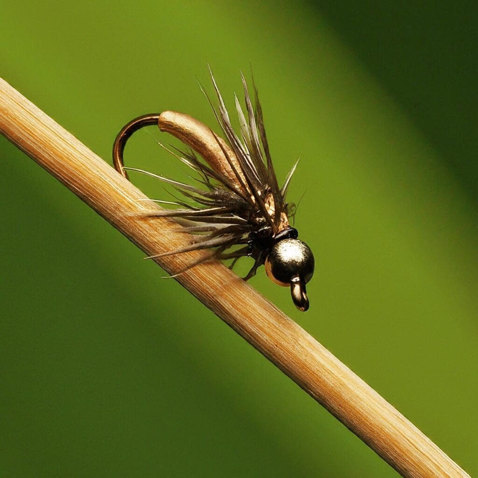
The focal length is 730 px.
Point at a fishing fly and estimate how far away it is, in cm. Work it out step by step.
Pixel: (231, 192)
Opposite edges: (174, 112), (307, 306)
Apparent span = √((307 − 174)² + (306 − 112)²) = 235 px
Real span ≈ 1.3 cm
Depth = focal length × real span / apparent span = 730 × 1.3 / 235 = 4.0 cm
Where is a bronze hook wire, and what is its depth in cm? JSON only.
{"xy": [126, 137], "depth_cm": 4.4}
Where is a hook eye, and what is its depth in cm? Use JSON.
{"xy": [299, 293], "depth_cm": 3.9}
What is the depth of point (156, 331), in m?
0.050
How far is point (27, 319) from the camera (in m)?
0.050
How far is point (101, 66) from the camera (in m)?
0.049
